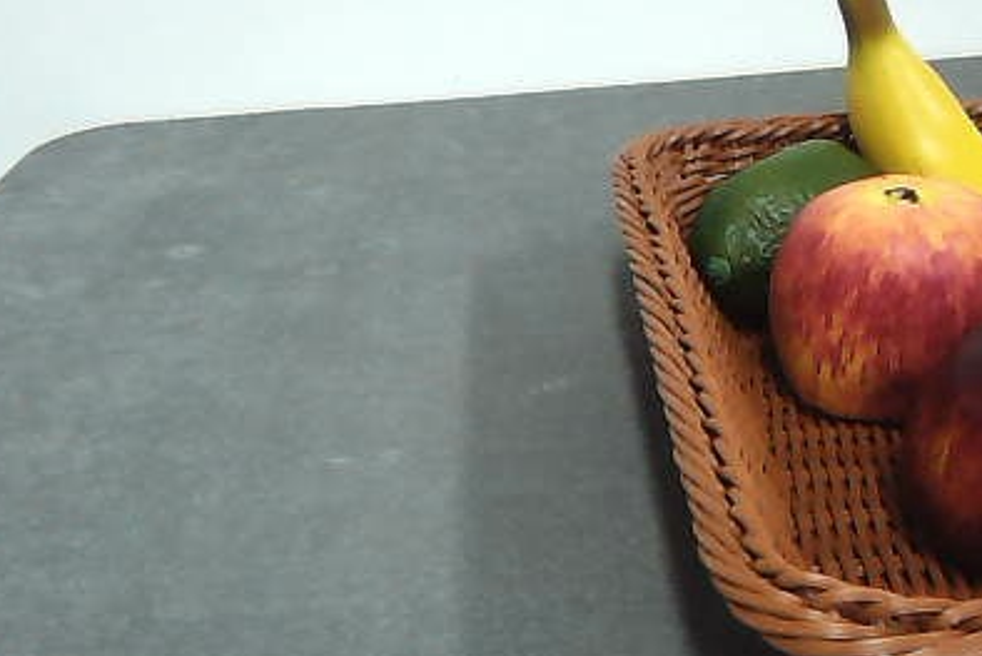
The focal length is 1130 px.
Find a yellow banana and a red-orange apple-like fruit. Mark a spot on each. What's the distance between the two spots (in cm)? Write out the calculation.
Yellow banana: pixel (913, 123), depth ≈ 39.2 cm
Red-orange apple-like fruit: pixel (896, 260), depth ≈ 31.4 cm
Difference across the image ≈ 6.8 cm
Depth difference = 39.2 - 31.4 = 7.8 cm
Straight-line distance = √(difference across the image² + depth difference²) = √(6.8² + 7.8²) = 10.3 cm
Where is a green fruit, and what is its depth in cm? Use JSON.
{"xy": [746, 215], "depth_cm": 38.2}
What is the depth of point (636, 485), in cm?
35.1
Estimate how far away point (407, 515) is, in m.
0.347
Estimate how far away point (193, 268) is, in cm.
51.3
